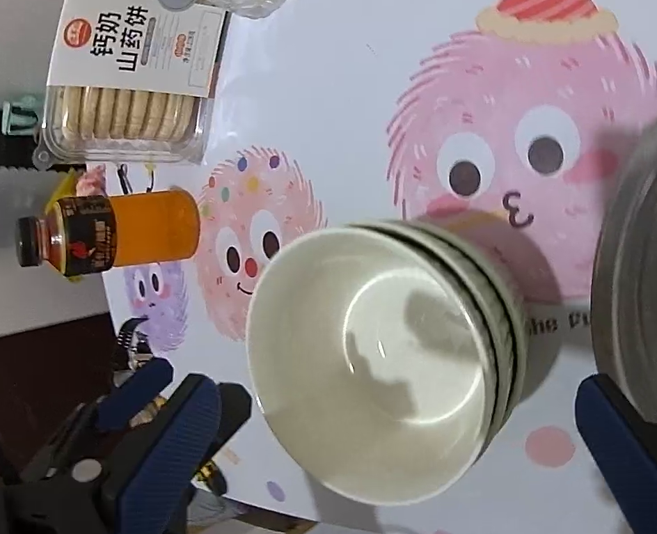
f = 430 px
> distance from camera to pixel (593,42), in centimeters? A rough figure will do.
16 centimeters.
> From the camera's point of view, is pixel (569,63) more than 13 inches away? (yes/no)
No.
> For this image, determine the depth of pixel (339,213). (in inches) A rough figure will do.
11 inches.
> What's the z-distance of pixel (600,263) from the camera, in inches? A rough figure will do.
5 inches.
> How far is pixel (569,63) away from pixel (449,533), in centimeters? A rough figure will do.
31 centimeters.
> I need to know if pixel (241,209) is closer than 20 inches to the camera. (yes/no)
Yes.
